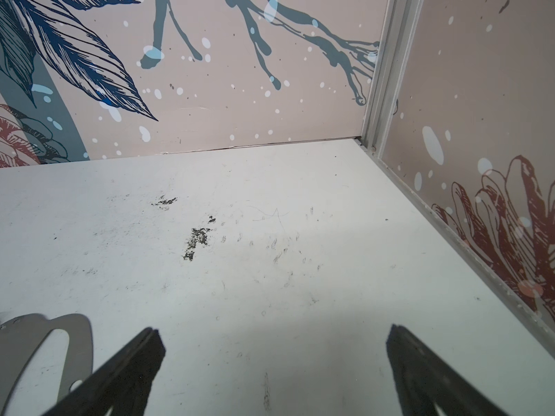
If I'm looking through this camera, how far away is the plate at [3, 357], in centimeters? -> 18.1 cm
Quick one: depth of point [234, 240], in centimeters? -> 27.2 cm
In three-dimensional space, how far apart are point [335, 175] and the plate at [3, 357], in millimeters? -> 394 mm
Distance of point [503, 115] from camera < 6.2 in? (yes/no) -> no
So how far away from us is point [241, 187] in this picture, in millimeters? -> 350 mm
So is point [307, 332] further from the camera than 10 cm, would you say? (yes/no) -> yes
